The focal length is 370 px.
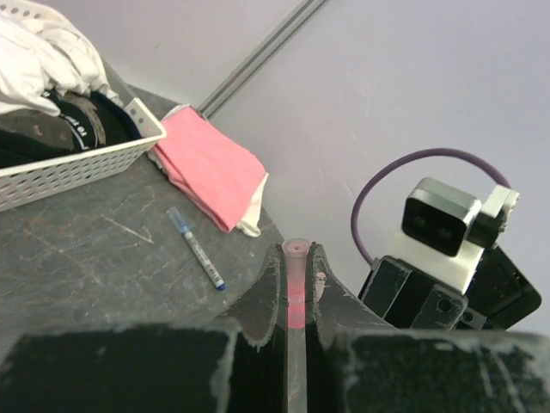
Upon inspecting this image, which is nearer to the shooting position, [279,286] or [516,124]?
[279,286]

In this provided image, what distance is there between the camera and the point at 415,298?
23.3 centimetres

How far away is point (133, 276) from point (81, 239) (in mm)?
66

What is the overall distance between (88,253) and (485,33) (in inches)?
28.40

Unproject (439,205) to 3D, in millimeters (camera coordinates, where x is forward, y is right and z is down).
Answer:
(225, 103, -1)

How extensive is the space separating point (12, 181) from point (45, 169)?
29 millimetres

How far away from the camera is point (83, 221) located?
0.416m

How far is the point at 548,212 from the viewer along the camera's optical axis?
593 mm

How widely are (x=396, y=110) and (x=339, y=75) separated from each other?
0.475 feet

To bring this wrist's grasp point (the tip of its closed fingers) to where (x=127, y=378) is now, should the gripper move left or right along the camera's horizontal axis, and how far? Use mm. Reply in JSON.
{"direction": "left", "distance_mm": 22}

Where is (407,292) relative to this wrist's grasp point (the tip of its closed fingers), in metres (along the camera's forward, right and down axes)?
(0.085, 0.076, 0.036)

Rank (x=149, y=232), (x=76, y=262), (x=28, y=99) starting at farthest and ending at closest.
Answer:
(x=149, y=232)
(x=76, y=262)
(x=28, y=99)

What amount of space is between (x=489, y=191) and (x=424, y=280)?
50.2 centimetres

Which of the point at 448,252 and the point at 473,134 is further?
the point at 473,134

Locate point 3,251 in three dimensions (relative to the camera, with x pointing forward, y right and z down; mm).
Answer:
(332, -230, 38)

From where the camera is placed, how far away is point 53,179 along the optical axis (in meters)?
0.363

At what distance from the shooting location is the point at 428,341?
0.105 feet

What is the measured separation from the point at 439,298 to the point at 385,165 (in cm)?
53.4

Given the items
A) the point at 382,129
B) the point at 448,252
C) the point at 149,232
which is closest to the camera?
the point at 448,252

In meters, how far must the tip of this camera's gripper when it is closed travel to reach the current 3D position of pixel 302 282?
0.046

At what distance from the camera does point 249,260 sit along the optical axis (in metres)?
0.621

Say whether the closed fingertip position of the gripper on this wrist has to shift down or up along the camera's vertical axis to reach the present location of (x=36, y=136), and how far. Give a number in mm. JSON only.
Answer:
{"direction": "up", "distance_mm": 78}

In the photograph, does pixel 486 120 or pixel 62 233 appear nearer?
pixel 62 233

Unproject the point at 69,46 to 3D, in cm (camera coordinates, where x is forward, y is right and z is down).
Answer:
(43.8, -23.3, -18.2)

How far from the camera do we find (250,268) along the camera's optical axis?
605 mm

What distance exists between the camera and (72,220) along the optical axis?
0.406 metres

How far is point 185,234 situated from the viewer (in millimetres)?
528
